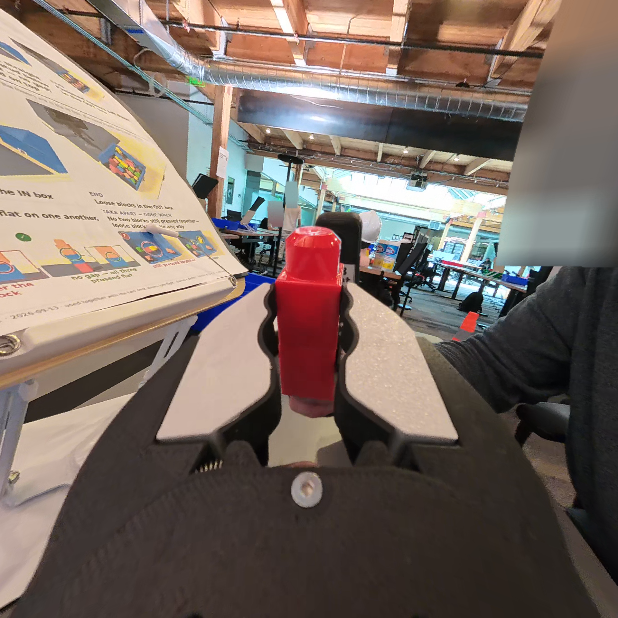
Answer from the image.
1. Depth of the surface at x=107, y=225 from the viewer? Measure in inches.
8.2
2. The surface at x=446, y=342 is how far from the surface at x=11, y=155? Measure in inches.
21.4
3. I want to know how far the surface at x=515, y=347 is from the camera. Measure in inches.
15.4
4. What distance separates the surface at x=352, y=25 from the camera? Measure in inches.
127.7
